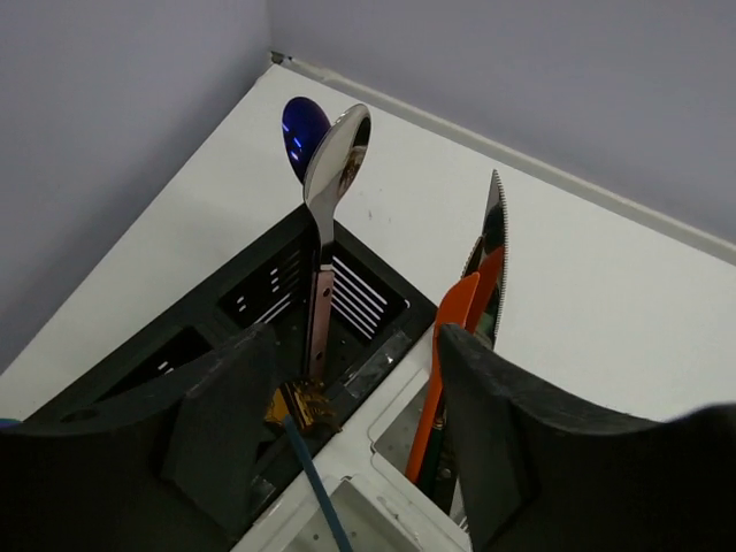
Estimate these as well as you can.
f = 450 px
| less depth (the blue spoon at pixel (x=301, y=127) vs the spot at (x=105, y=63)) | The blue spoon at pixel (x=301, y=127). |
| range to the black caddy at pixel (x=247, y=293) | 26 centimetres. |
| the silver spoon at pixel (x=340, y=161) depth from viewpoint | 24 centimetres. |
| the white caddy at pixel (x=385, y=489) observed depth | 21 centimetres. |
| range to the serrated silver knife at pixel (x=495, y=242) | 21 centimetres. |
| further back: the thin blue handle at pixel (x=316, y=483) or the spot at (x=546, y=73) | The spot at (x=546, y=73). |
